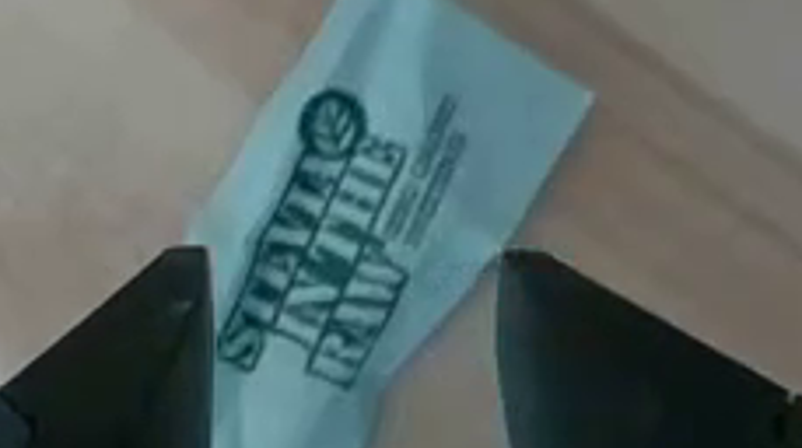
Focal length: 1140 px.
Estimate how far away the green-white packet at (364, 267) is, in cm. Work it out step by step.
Actual size ≈ 3.0 cm
Edges: (222, 179), (442, 316)
Apparent size = √((442 - 222)² + (316 - 179)²) = 259 px
Depth = focal length × actual size / apparent size = 1140 × 3.0 / 259 = 13.2 cm
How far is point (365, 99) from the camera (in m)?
0.132
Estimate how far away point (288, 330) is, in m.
0.129
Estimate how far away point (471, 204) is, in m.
0.130
